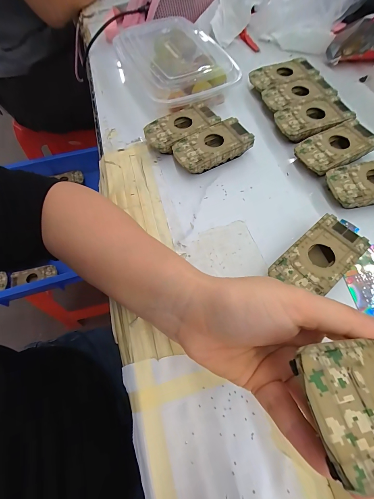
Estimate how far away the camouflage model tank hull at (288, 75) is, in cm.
37.3
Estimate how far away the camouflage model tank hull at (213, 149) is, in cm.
31.1
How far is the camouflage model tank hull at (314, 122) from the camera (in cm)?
32.6
